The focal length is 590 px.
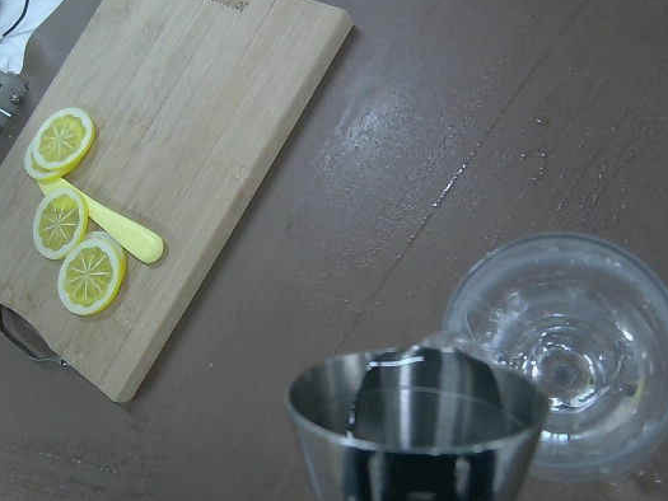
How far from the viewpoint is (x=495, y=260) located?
17.9 cm

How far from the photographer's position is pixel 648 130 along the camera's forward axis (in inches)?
13.78

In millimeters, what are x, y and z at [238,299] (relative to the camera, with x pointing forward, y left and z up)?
(424, 68, -35)

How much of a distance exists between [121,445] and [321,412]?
0.299m

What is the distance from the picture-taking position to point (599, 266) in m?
0.176

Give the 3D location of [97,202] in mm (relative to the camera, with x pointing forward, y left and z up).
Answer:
(470, 184, 37)

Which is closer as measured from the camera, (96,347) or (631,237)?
(631,237)

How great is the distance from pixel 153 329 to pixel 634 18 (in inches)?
15.01

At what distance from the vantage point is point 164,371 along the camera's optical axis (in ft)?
1.411

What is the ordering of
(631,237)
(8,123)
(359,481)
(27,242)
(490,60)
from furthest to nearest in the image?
(8,123)
(27,242)
(490,60)
(631,237)
(359,481)

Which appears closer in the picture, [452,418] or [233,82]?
[452,418]

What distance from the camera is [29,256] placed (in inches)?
19.20

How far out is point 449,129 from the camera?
1.309ft

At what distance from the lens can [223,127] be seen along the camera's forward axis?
1.483 feet

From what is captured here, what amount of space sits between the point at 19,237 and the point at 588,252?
466mm

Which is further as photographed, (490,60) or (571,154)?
(490,60)

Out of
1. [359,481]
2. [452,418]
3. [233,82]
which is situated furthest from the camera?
[233,82]

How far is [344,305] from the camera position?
0.392m

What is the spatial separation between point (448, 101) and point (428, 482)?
31.1 centimetres

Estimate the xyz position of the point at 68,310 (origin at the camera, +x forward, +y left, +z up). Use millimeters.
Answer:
(457, 202, -46)

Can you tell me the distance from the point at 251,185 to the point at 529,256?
28.8cm

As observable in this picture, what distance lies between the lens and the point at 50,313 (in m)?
0.463

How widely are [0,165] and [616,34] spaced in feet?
1.644
